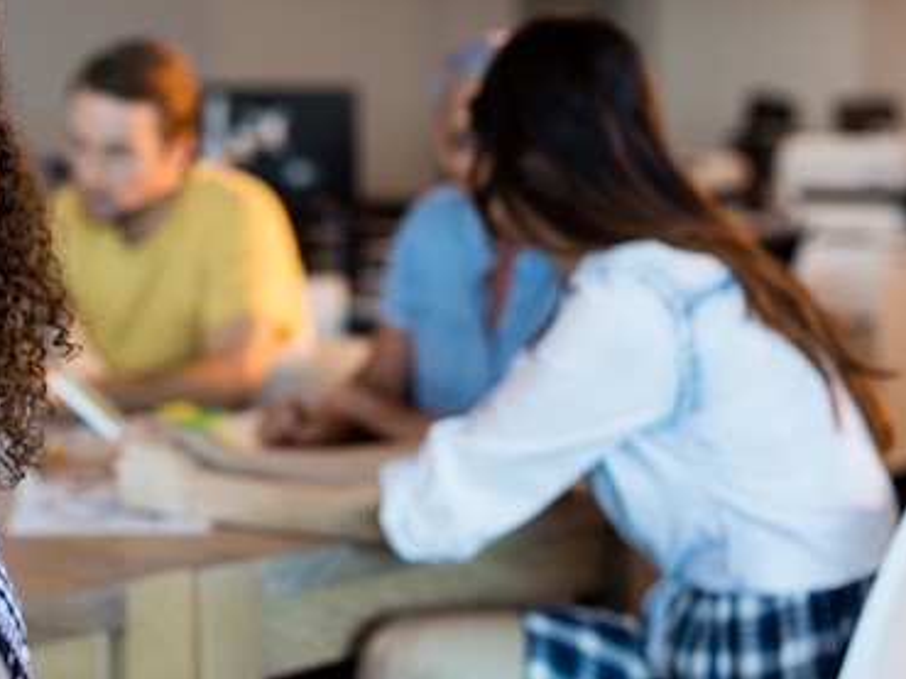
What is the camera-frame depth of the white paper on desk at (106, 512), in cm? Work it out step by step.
Opposite edges: (5, 522), (210, 522)
Real size across the line of sight ~ 23.6 cm
Apparent size = 210 - 5 = 205 px
Focal length ~ 2070 px
Distance = focal length * real size / apparent size = 2070 * 23.6 / 205 = 238.3 cm
